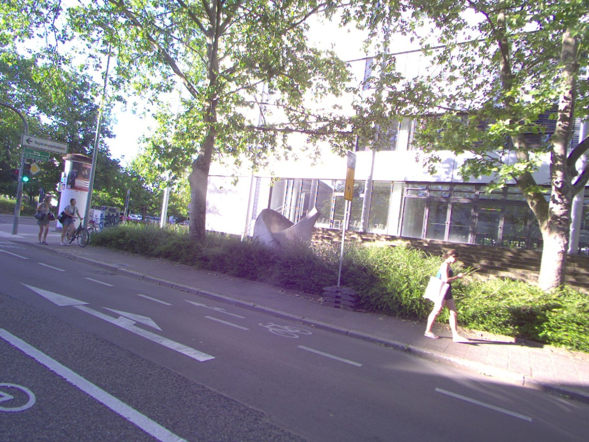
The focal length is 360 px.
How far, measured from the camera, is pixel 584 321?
6.57 m

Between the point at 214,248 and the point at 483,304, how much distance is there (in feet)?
27.0

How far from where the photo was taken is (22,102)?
118 ft

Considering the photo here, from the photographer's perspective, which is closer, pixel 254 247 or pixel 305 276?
pixel 305 276

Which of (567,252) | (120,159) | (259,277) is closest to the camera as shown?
(567,252)

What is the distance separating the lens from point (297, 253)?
9863 mm

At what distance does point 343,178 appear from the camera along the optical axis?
2321 centimetres

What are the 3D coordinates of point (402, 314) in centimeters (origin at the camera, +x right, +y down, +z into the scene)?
(237, 199, 805)

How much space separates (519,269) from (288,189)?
17.3 metres

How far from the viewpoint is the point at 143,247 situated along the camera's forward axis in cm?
1288

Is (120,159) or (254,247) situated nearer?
(254,247)

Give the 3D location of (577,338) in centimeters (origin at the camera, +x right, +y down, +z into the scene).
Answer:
(503, 201, 656)

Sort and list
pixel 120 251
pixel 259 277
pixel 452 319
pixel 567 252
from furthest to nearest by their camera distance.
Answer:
pixel 120 251 → pixel 259 277 → pixel 567 252 → pixel 452 319

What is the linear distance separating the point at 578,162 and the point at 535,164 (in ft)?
4.06

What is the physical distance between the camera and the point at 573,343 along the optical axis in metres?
6.61

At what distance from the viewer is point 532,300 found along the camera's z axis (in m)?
7.35

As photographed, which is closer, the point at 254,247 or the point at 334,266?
the point at 334,266

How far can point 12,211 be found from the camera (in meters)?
33.4

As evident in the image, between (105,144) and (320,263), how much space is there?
41953 mm

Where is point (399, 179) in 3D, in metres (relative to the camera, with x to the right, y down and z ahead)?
(6.08, -2.29, 21.43)

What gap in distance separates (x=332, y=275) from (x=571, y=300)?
15.6ft

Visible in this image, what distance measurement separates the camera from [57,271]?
8.91m

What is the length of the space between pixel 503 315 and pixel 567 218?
219 centimetres
